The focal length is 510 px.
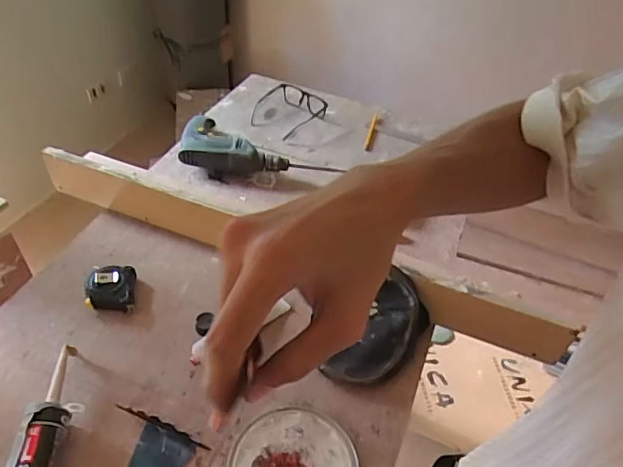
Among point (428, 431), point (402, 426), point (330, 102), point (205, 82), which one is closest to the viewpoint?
point (402, 426)

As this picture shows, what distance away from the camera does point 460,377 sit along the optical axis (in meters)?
1.502

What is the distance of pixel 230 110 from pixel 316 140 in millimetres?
209

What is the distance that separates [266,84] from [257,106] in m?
0.105

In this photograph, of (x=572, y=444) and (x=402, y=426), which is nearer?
(x=572, y=444)

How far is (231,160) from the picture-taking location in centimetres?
94.5

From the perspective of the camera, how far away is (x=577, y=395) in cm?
30.8

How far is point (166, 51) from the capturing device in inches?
85.31

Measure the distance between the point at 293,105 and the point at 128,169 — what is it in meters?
0.406

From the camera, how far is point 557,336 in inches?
26.95

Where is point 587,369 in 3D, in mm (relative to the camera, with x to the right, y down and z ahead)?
(165, 81, 303)

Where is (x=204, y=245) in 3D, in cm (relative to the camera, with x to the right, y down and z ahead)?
(-19.9, 2.2, 94.1)

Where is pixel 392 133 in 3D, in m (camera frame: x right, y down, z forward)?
(0.179, -0.221, 1.132)

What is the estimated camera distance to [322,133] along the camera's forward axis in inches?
42.99

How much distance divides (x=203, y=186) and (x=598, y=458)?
78.6cm

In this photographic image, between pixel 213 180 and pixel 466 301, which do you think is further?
pixel 213 180

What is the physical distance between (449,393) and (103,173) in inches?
44.68

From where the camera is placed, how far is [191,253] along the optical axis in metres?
0.937

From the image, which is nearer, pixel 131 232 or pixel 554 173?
pixel 554 173

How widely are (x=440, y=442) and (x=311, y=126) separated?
0.907m

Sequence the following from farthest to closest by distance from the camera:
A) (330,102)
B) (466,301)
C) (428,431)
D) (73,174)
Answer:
(428,431) > (330,102) > (73,174) > (466,301)

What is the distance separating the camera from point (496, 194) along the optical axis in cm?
38.1

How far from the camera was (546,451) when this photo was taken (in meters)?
0.326
